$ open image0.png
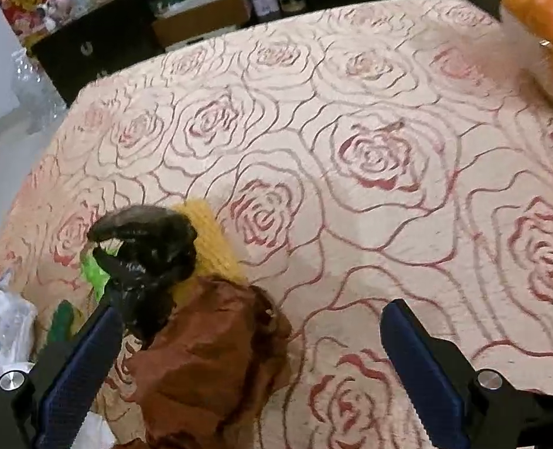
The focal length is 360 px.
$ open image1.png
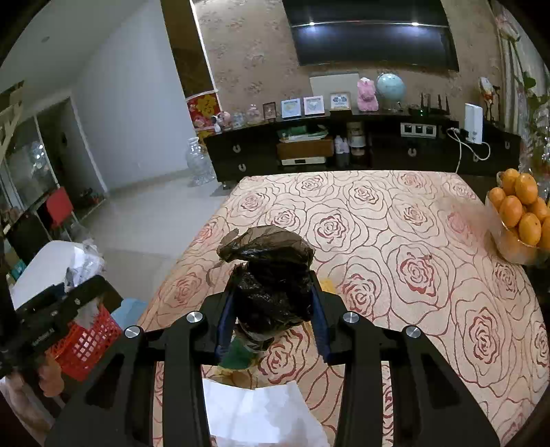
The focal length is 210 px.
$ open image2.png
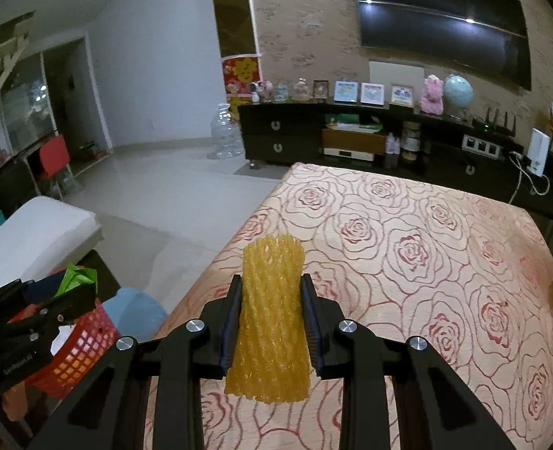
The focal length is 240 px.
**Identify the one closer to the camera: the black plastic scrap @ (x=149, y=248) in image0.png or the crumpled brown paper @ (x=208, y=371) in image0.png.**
Going with the crumpled brown paper.

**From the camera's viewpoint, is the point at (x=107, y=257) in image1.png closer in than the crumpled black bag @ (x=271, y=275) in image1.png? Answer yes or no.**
no

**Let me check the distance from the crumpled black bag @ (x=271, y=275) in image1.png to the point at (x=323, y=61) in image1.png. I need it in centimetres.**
Around 155.1 cm, point to point.

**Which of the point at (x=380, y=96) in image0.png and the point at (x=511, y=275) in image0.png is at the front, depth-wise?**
Closer: the point at (x=511, y=275) in image0.png

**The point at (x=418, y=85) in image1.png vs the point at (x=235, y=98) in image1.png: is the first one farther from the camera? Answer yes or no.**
no

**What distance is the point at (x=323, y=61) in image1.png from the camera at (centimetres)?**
Somewhere near 109.0 cm.

